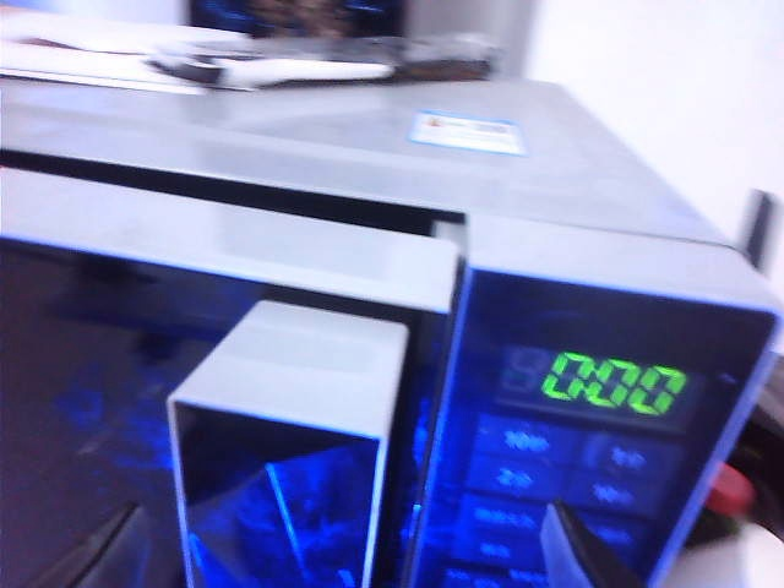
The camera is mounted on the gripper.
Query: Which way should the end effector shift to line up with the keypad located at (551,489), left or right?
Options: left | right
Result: right
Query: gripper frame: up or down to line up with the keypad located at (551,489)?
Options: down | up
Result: down
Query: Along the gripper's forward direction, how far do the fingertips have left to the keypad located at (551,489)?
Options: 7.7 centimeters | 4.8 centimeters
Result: 4.8 centimeters
